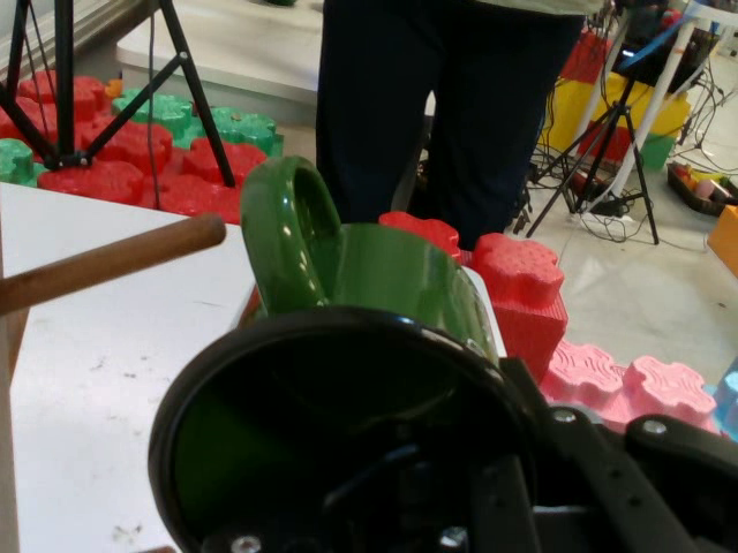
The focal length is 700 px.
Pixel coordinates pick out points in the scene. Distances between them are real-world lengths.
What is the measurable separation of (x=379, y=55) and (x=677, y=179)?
8.474 ft

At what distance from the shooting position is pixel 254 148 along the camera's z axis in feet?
3.800

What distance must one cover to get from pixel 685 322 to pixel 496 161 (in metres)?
1.340

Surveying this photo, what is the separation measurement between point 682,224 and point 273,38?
1.980 meters

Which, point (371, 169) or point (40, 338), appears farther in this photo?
point (371, 169)

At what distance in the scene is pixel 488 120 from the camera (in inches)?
41.48

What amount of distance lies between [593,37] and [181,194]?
2478 millimetres

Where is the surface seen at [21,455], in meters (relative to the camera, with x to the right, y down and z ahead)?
(-0.238, 0.123, 0.483)

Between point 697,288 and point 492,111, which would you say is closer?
point 492,111

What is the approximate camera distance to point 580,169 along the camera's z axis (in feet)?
9.278

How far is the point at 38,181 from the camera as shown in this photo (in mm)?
951

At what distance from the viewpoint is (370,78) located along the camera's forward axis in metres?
0.990

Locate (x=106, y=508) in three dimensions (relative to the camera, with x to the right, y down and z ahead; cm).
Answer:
(-17.2, 15.2, 46.0)

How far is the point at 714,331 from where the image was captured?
2.142 meters

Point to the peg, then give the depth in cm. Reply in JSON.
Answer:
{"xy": [110, 263], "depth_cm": 17.8}

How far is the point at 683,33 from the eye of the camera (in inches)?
98.25

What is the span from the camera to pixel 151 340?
61.4 centimetres
